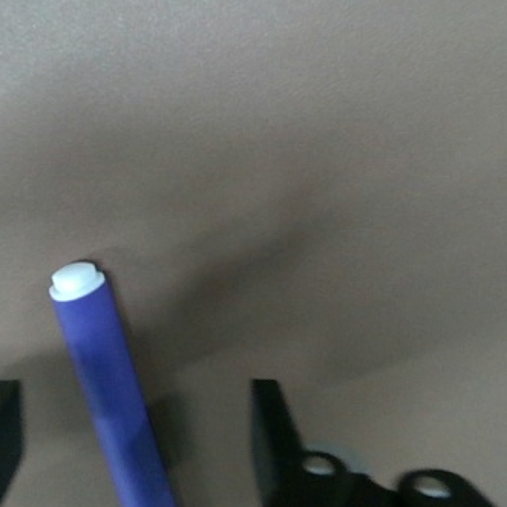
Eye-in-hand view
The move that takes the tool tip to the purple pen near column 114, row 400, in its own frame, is 0.2 inches to the left, 0.2 inches up and 0.3 inches back.
